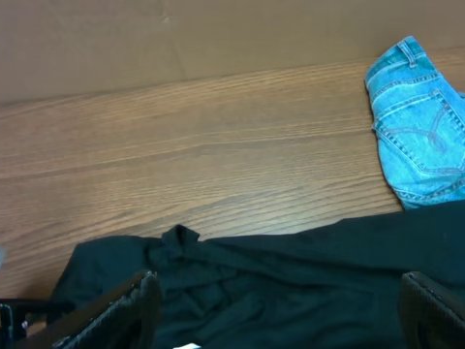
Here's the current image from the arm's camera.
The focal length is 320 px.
offset fingertips→the black fabric at <296, 290>, gripper frame, all three axes
23 mm right, 232 mm down, 232 mm forward
